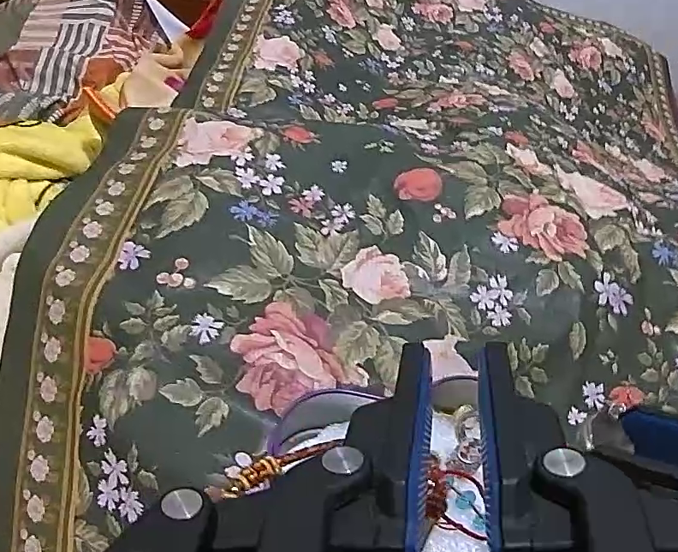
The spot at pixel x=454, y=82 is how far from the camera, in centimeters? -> Estimated at 56 centimeters.
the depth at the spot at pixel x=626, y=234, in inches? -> I'd estimate 12 inches.
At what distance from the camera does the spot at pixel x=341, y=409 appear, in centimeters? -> The depth is 19 centimeters.
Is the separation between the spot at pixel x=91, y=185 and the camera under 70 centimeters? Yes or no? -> Yes
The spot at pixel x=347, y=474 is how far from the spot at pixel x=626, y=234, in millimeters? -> My estimate is 285 millimeters.
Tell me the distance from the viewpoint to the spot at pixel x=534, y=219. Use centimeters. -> It's 29 centimeters away.
